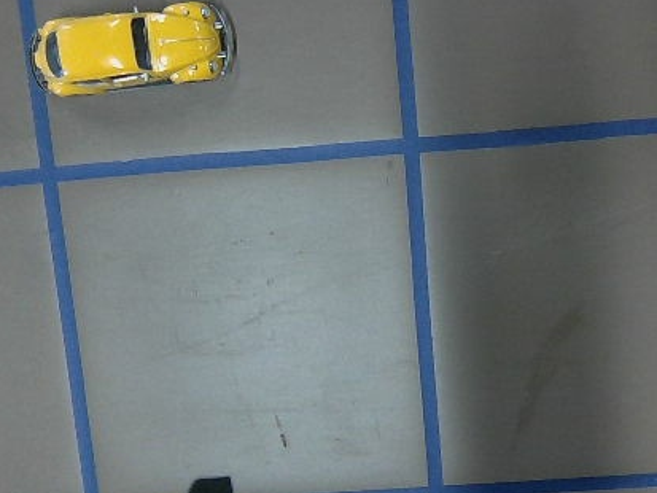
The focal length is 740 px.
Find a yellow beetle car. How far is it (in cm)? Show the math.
Pixel: (178, 45)
Edge pixels: (31, 60), (235, 37)
Size in pixels = √((235 − 31)² + (60 − 37)²) = 205 px
Real size ≈ 12.4 cm
Distance from the camera = focal length × real size ÷ size in pixels = 740 × 12.4 ÷ 205 = 44.8 cm
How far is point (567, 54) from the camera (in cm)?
46.8
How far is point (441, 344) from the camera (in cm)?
49.5
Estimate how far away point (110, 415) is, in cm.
50.9
